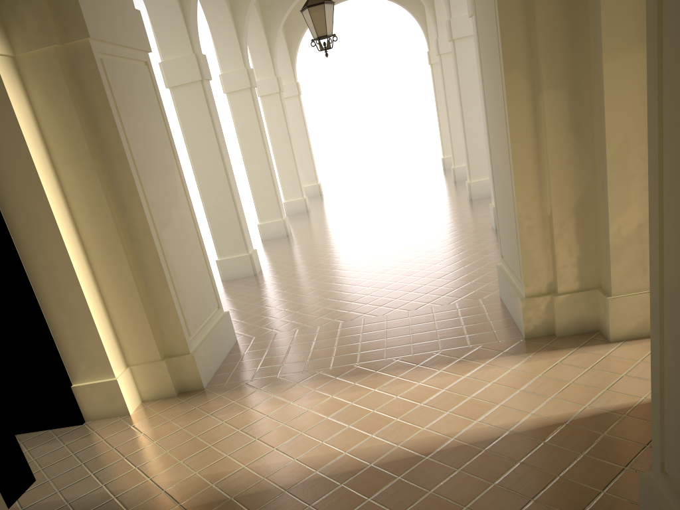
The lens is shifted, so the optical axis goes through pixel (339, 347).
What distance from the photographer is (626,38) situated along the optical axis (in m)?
4.60

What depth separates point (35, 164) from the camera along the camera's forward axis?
537cm

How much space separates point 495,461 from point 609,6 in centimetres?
362

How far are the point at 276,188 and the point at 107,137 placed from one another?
9.25 m

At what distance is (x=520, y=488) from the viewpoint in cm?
380

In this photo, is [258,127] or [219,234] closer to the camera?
[219,234]

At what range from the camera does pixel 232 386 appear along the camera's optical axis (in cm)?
640

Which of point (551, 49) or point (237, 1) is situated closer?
point (551, 49)

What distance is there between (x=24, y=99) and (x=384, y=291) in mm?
5012

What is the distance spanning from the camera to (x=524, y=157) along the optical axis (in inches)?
211

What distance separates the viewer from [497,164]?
6218mm

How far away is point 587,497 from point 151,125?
18.5 feet

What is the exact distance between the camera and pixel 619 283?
5333 mm

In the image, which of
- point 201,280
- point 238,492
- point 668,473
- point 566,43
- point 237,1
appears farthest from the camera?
point 237,1

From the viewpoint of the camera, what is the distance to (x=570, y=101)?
5.07 metres

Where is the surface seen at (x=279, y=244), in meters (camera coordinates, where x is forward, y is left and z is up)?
(14.09, 1.47, 2.51)

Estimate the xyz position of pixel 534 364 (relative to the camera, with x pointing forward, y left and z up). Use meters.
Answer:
(5.39, -1.81, -0.16)

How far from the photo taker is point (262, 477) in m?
4.56

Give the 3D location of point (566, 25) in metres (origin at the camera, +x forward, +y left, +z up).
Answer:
(4.85, -1.89, 2.69)

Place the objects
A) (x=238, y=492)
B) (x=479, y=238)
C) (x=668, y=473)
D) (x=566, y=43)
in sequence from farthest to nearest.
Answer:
(x=479, y=238) → (x=566, y=43) → (x=238, y=492) → (x=668, y=473)

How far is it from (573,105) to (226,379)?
174 inches

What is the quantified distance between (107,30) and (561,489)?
5701 millimetres
